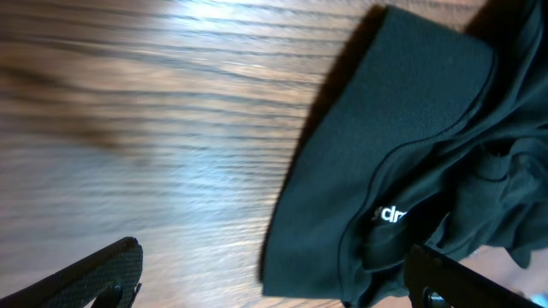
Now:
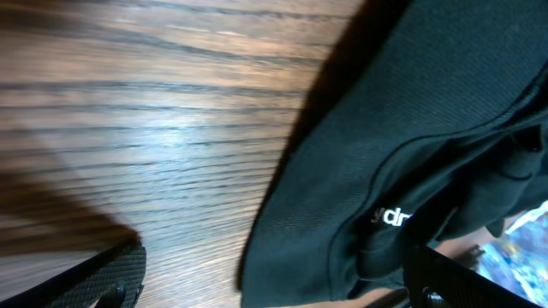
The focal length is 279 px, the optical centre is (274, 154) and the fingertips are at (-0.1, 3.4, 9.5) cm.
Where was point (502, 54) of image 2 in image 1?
[443, 77]
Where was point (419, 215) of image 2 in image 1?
[415, 214]
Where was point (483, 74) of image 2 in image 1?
[432, 91]
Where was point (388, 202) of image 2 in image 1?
[385, 202]
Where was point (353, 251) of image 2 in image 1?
[360, 252]
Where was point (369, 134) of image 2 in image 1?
[360, 139]
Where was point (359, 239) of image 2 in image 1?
[363, 238]
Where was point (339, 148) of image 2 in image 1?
[337, 151]
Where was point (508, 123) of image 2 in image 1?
[464, 129]
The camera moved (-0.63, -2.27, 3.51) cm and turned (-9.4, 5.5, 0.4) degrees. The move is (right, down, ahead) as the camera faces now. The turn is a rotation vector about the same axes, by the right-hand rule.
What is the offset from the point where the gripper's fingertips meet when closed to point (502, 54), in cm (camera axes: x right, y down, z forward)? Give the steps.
In image 1: (443, 77)
Lens distortion: small
With the camera's turn undone = (443, 77) rotated by (9.4, -5.5, -0.4) degrees = (416, 29)
Parallax in x = 416 - 502 = -86 px
Pixels from centre = 416 - 274 = 142 px
Depth = (focal length * move right - pixels from centre * move ahead) / parallax = (279 * (-0.63) - 142 * 3.51) / (-86) = (-175.77 - 498.42) / (-86) = -674.19 / (-86) = 7.8 cm
Right of the camera = (x - centre x) * depth / focal length = (502 - 274) * 7.8 / 279 = 6.4 cm
Down from the camera = (y - centre y) * depth / focal length = (54 - 154) * 7.8 / 279 = -2.8 cm
From the fingertips = (right, down, depth) - fingertips = (6.4, -2.8, 7.8) - (-0.1, 3.4, 9.5) = (6.5, -6.2, -1.7) cm
Between the fingers? no
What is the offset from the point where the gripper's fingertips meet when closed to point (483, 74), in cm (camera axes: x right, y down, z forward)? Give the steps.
In image 1: (432, 91)
Lens distortion: small
With the camera's turn undone = (432, 91) rotated by (9.4, -5.5, -0.4) degrees = (405, 44)
Parallax in x = 405 - 483 = -78 px
Pixels from centre = 405 - 274 = 131 px
Depth = (focal length * move right - pixels from centre * move ahead) / parallax = (279 * (-0.63) - 131 * 3.51) / (-78) = (-175.77 - 459.81) / (-78) = -635.58 / (-78) = 8.1 cm
Right of the camera = (x - centre x) * depth / focal length = (483 - 274) * 8.1 / 279 = 6.1 cm
Down from the camera = (y - centre y) * depth / focal length = (74 - 154) * 8.1 / 279 = -2.3 cm
From the fingertips = (right, down, depth) - fingertips = (6.1, -2.3, 8.1) - (-0.1, 3.4, 9.5) = (6.2, -5.7, -1.4) cm
Between the fingers? no
